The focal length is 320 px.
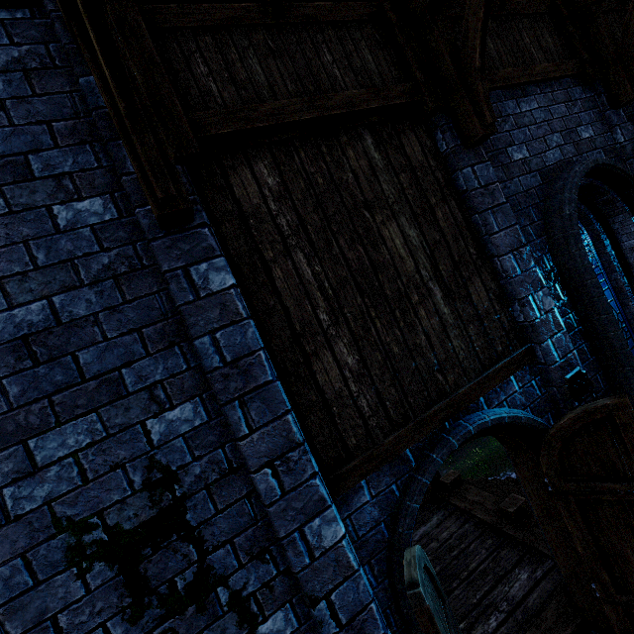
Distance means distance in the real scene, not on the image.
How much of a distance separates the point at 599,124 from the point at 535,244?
2.46m

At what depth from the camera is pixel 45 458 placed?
182 centimetres

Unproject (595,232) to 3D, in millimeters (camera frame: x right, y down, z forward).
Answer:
(3900, -1185, 4434)

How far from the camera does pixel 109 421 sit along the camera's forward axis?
1.95 metres

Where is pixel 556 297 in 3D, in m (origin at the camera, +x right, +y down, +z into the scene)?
(2.62, -0.21, 3.47)

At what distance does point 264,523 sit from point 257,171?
2.64m

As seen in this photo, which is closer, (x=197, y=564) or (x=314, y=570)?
(x=197, y=564)

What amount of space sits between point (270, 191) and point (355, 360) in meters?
1.56

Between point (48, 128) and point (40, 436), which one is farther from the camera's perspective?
point (48, 128)

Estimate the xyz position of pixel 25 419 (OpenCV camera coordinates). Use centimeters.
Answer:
(-168, 59, 182)

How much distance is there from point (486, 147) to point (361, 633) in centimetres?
453

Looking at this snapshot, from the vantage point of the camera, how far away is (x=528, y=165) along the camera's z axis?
3.68 meters

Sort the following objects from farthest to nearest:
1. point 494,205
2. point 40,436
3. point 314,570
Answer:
point 494,205, point 314,570, point 40,436

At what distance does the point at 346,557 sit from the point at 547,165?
15.1 feet

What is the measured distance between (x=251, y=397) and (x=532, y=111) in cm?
466

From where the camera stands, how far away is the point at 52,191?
2.05m

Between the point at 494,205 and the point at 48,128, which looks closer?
the point at 48,128

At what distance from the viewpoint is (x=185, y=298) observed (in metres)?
2.15

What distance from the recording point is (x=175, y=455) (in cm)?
204

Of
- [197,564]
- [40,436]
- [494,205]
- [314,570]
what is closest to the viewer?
[40,436]

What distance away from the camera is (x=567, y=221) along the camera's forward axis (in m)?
3.39

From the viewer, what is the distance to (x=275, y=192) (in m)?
2.64

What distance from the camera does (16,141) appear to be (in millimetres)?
2025
